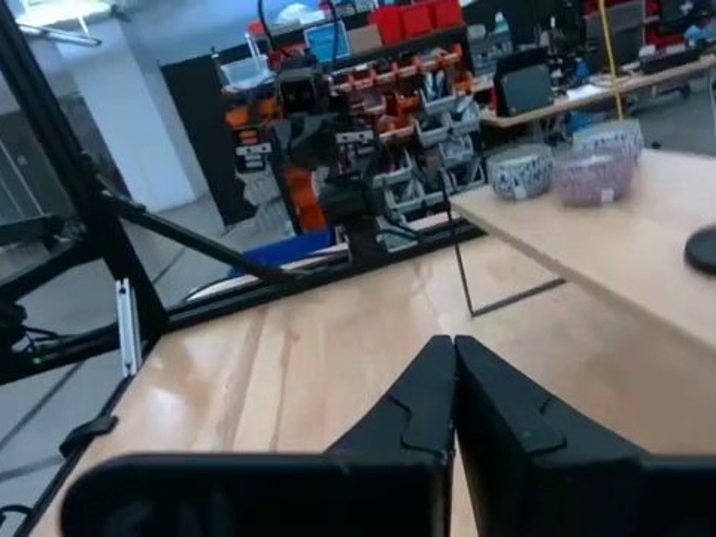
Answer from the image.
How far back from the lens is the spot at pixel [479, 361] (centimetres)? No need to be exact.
It's about 9 centimetres away.
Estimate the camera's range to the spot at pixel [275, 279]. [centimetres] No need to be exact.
Roughly 81 centimetres.
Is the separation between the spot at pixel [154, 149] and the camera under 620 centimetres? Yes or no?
yes
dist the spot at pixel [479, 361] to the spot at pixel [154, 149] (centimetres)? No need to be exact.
Around 533 centimetres.
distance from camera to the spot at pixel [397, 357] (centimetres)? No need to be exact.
I'd estimate 54 centimetres.
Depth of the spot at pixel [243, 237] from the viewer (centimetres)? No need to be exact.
424 centimetres.
